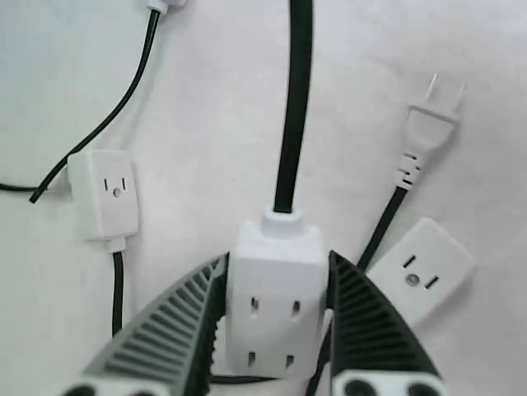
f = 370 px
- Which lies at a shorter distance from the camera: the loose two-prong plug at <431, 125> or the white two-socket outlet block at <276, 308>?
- The white two-socket outlet block
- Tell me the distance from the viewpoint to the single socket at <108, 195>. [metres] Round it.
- 0.19 metres
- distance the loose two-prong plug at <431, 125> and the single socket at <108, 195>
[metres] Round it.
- 0.15 metres
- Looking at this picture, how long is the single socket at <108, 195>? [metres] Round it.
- 0.05 metres
